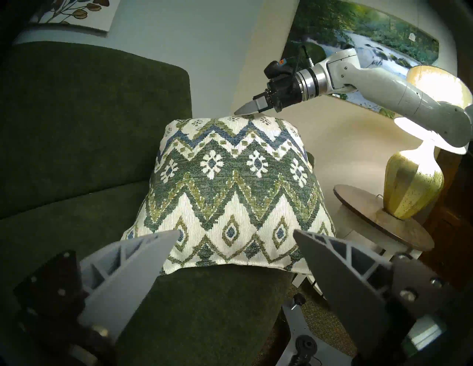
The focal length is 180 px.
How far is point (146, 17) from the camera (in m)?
0.716
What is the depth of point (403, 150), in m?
1.097
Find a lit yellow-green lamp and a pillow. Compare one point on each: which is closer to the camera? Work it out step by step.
Lit yellow-green lamp: pixel (412, 189), depth ≈ 70.3 cm
Pillow: pixel (230, 191), depth ≈ 29.7 cm
Comparison: 29.7 < 70.3
Closer: pillow
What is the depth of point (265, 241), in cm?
30.1
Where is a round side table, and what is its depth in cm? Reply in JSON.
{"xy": [384, 222], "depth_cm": 70.3}
